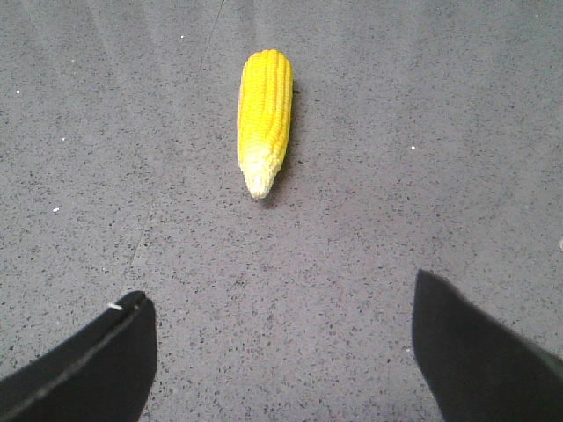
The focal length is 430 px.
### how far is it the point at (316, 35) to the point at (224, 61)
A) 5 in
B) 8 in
A) 5 in

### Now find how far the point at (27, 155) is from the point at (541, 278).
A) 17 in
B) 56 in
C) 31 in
A) 17 in

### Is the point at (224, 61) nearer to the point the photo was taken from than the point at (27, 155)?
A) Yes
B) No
B) No

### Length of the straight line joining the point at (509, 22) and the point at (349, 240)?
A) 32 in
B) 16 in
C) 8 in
B) 16 in

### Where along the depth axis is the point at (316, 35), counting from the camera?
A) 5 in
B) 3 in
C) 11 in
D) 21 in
D) 21 in

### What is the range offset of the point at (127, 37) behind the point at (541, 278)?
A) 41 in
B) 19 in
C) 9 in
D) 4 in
C) 9 in

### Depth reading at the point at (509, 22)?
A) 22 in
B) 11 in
A) 22 in

